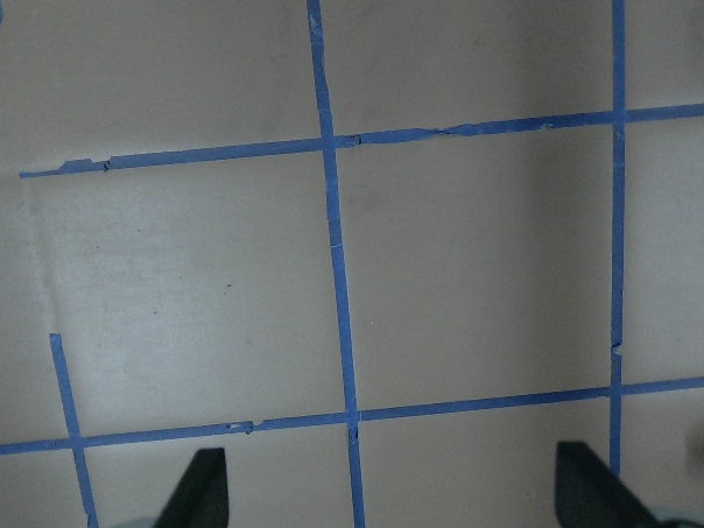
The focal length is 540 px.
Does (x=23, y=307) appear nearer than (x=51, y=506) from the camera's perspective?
Yes

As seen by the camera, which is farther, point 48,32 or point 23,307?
point 23,307

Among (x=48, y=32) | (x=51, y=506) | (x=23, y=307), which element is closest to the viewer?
(x=48, y=32)

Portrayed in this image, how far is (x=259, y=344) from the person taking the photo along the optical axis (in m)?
0.471

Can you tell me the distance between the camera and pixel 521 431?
0.496 metres

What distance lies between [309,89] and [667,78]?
0.951 feet

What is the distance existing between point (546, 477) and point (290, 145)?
38.0 cm

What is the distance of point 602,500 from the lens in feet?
0.387

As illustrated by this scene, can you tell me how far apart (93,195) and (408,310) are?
0.915 ft

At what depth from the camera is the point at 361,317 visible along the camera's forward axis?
0.470m

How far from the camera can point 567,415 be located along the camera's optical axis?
0.494 metres

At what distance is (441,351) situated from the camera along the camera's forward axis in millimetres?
478

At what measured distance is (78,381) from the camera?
471 mm

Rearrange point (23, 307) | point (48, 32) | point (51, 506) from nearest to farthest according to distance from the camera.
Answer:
point (48, 32)
point (23, 307)
point (51, 506)

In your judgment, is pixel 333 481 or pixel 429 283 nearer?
pixel 429 283

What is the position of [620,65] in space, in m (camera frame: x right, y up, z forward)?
(0.216, 0.159, 0.436)

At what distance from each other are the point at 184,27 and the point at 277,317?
24.4 cm

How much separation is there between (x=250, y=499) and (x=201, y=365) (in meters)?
0.136

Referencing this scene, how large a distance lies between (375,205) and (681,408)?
13.27 inches

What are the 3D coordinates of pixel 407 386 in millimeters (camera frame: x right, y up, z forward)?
(49, -109, 483)

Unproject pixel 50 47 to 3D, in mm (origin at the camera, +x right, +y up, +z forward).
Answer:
(-235, 169, 418)

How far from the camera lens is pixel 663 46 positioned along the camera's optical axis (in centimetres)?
43.4

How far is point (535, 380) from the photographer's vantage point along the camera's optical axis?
0.486 meters
